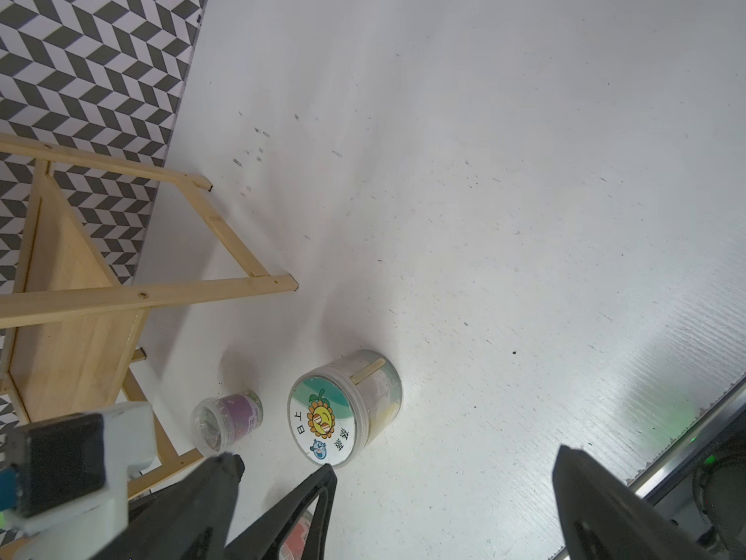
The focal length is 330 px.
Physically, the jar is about 11.2 cm in length.
